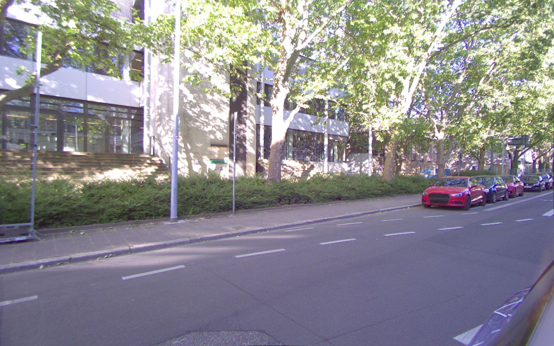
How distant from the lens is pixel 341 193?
13.2 metres

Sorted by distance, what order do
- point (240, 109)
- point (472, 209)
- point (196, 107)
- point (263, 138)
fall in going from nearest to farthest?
point (472, 209) → point (196, 107) → point (240, 109) → point (263, 138)

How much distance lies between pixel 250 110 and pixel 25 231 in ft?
50.1

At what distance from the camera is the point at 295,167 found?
71.0 feet

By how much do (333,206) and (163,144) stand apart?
10362 mm

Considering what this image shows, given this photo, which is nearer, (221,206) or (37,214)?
(37,214)

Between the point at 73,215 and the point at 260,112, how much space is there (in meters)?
16.1

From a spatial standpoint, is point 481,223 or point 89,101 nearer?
point 481,223

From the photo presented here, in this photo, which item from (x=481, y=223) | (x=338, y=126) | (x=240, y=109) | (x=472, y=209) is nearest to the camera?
(x=481, y=223)

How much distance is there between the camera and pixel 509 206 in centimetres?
1318

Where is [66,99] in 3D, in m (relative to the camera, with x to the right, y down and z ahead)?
(-12.41, -4.09, 17.19)

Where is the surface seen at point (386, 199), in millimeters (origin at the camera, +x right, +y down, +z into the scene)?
(5793, 1464, 14700)

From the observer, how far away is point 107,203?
7.43 meters

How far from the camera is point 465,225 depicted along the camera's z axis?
26.8 feet

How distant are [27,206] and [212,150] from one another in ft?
38.8

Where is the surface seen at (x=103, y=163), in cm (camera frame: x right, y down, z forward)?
(-820, -29, 1387)

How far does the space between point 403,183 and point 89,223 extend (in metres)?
15.9

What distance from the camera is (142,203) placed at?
26.1 feet

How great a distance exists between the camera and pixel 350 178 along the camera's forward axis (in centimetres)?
1582

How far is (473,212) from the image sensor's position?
35.3 ft

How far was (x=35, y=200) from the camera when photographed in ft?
21.2

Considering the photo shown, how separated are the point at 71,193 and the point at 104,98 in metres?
13.5

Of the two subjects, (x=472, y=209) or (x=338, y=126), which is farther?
(x=338, y=126)
